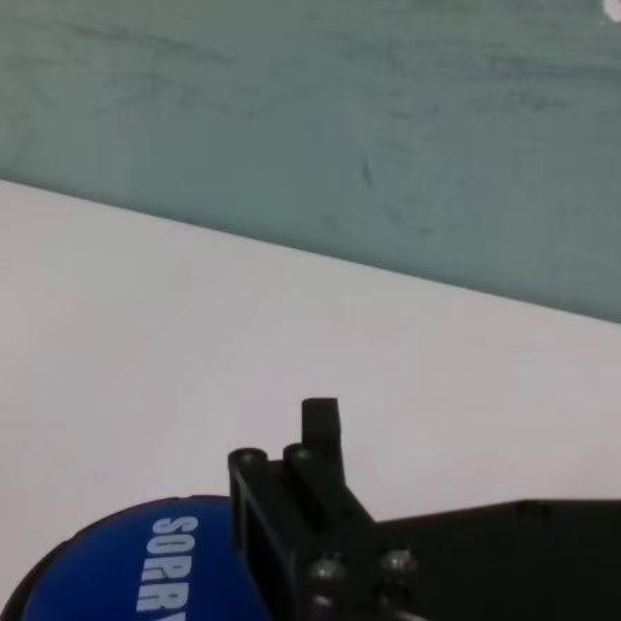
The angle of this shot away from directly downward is 62°.
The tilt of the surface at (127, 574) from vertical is 78°.
